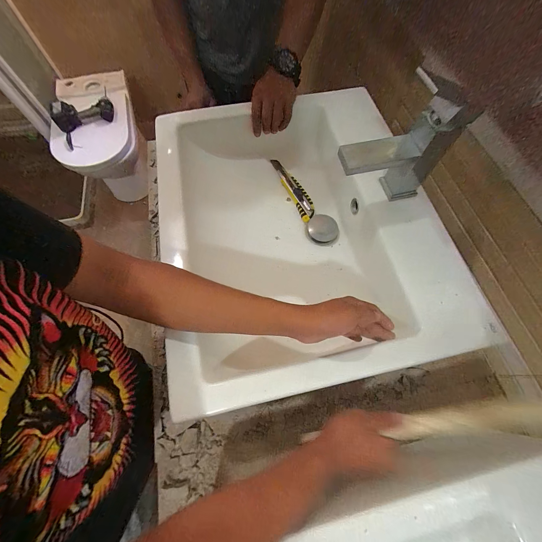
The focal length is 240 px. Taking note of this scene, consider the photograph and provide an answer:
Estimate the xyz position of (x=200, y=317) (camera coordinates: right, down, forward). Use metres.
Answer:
(-0.088, 0.057, 0.301)

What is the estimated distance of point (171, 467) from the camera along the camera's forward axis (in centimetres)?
40.2

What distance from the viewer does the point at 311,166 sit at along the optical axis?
1.806 ft

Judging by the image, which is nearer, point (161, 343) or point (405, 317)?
point (405, 317)

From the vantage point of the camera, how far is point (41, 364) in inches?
8.48

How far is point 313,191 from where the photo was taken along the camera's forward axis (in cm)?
58.9

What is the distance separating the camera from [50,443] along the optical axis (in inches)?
8.13

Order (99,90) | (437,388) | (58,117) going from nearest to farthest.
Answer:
(437,388), (58,117), (99,90)

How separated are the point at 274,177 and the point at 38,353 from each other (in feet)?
1.695

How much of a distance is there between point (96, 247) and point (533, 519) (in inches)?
25.23

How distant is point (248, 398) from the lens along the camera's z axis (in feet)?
0.996

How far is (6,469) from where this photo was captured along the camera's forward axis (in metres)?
0.169

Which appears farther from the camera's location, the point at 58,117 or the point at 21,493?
the point at 58,117

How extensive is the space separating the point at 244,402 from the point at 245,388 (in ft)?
0.053

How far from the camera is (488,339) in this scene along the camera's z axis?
340mm

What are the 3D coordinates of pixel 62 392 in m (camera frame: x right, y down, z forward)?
(-0.202, 0.118, 0.235)

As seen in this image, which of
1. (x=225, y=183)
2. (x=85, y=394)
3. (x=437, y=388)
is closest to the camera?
(x=85, y=394)

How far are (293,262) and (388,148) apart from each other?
252 mm

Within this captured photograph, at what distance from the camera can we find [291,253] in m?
0.507

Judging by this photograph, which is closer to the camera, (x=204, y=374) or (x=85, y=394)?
(x=85, y=394)

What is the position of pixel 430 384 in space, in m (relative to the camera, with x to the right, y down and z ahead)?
(0.304, 0.217, 0.463)

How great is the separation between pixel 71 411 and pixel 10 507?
0.080m

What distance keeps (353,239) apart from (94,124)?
162.5cm
